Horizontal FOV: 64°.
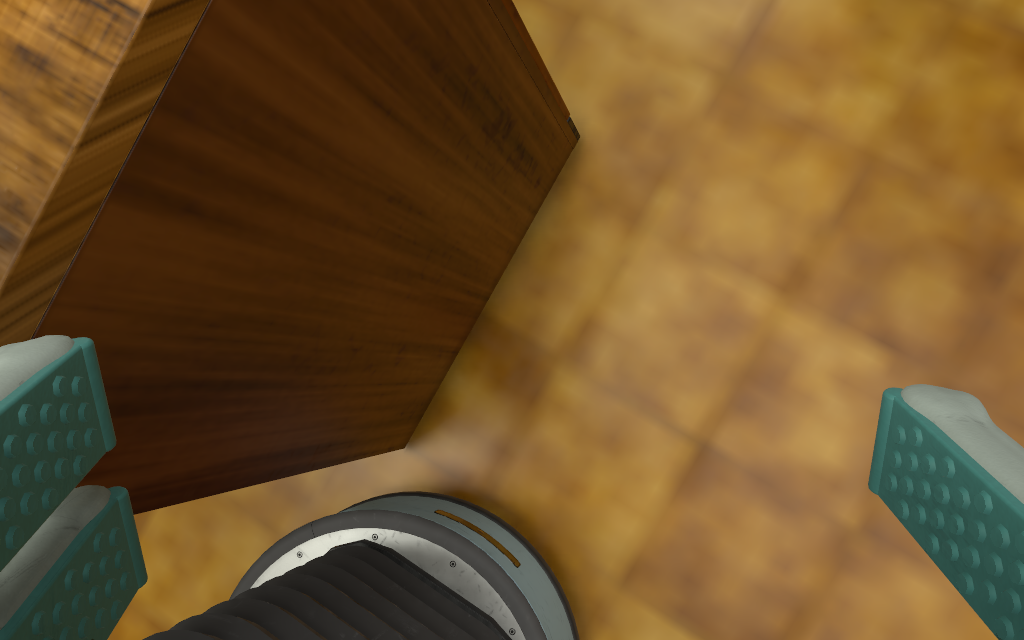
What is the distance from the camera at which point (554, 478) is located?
50.48 inches

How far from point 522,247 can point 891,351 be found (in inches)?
22.58

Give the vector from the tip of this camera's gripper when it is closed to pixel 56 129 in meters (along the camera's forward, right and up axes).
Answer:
(0.324, -0.252, 0.127)

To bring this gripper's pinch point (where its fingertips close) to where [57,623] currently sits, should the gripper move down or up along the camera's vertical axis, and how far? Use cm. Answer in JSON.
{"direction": "down", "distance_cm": 2.0}

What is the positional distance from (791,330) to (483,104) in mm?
600

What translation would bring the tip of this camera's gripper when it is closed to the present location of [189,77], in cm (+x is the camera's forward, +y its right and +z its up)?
(36.8, -19.6, 16.9)

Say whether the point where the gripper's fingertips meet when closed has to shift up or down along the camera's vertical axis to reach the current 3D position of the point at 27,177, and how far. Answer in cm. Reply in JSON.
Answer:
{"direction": "up", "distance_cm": 10.1}

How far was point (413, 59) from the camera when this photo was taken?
28.51 inches

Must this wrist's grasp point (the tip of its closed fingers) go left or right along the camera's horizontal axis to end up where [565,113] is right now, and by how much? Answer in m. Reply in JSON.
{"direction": "right", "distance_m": 0.079}

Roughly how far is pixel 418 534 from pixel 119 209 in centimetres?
68.1

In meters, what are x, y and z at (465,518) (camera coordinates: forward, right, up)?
(1.162, -0.066, -0.283)

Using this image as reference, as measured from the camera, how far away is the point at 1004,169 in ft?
3.82

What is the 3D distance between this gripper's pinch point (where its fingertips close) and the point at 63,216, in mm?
432

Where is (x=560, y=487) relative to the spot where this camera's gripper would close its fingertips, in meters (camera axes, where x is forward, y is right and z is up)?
(1.148, 0.078, -0.242)

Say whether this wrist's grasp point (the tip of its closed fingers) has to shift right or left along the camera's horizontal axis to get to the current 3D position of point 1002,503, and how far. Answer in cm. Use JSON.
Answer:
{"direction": "right", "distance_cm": 6.2}

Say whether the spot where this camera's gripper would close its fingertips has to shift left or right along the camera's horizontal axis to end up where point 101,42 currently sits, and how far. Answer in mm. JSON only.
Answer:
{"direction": "left", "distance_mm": 226}

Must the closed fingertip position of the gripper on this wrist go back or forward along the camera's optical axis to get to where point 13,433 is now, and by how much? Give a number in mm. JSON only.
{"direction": "back", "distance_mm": 29}

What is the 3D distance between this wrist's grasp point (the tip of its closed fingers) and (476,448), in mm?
1199

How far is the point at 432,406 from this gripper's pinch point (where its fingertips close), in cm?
121.7

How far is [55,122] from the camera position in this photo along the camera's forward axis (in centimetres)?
45.5
